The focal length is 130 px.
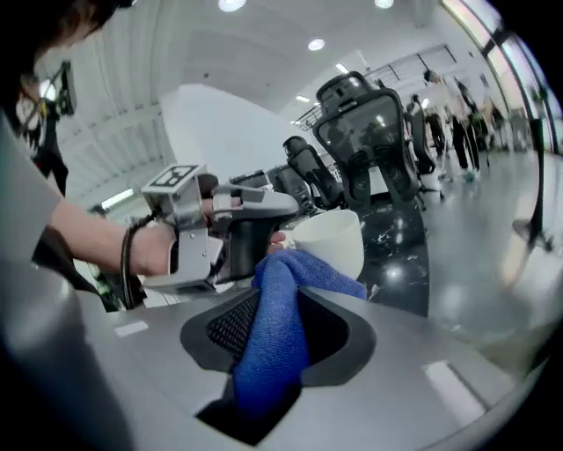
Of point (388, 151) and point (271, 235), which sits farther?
point (388, 151)

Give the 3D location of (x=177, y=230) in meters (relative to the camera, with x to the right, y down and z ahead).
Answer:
(-0.096, 0.006, 0.105)

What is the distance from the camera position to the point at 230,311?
0.068m

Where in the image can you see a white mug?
[333, 242]

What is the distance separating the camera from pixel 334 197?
1262 mm

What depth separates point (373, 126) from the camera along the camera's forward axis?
51.2cm

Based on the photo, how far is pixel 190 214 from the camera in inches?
4.00

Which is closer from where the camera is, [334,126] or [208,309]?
[208,309]

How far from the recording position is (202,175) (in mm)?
125

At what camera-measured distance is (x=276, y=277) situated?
104 mm

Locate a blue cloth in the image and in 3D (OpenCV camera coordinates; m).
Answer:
(274,343), at (-0.005, 0.077, 0.069)

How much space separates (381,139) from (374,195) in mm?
327

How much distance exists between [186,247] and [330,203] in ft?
4.469

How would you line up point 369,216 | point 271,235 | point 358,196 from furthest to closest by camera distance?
point 358,196 > point 369,216 > point 271,235

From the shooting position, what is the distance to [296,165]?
1324 millimetres

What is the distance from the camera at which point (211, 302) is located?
0.072 m

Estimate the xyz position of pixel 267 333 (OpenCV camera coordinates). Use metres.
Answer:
(-0.009, 0.073, 0.073)

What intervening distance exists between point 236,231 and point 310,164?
48.81 inches

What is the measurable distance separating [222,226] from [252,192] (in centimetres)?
5.1
